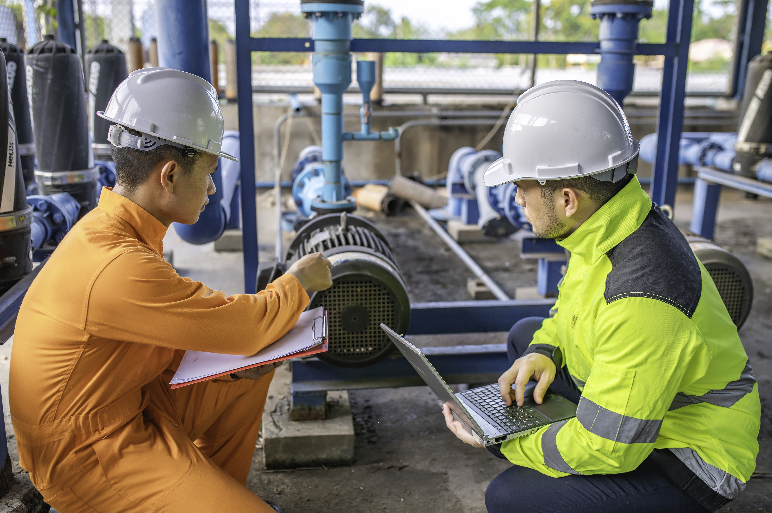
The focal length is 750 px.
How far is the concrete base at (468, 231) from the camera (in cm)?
508.2
